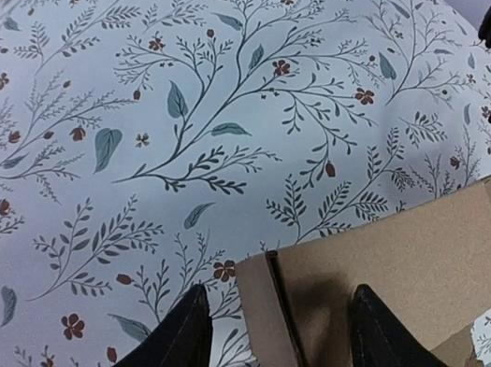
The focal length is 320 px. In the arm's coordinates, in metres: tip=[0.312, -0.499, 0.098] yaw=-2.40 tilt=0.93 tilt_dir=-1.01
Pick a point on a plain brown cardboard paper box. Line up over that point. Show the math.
Plain brown cardboard paper box: at (441, 261)
Spot straight below the gripper: (280, 302)
Gap right in the picture ≈ 0.062 m
Gap up in the picture ≈ 0.011 m
Picture right, in the arm's axes = (cos(yaw), sin(yaw)) = (cos(-2.40), sin(-2.40)) = (-0.737, -0.675)
Picture up, in the arm's axes = (-sin(yaw), cos(yaw)) = (0.675, -0.737)
Move = gap right × picture right + gap up × picture up = 0.062 × (-0.737, -0.675) + 0.011 × (0.675, -0.737) = (-0.038, -0.050) m
Goal = tip + move = (0.312, -0.499) + (-0.038, -0.050) = (0.274, -0.549) m
Length of the move = √((-0.038)² + (-0.050)²) = 0.063 m
Lined up to begin with (within 0.02 m)? 0.063 ≥ 0.02, so no
